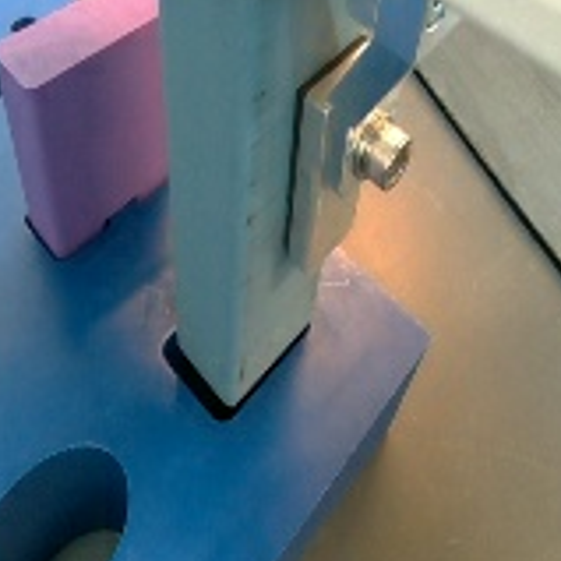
Query: Where along the depth axis is the spot at pixel (142,513), counting from the camera?
Result: 14.6 cm
Query: Give me the direct distance from the spot at pixel (439,135) to the spot at pixel (181,516).
Result: 23.9 cm
Query: How far into the scene is the spot at pixel (68,252), counting from the camera?
Result: 18.2 cm
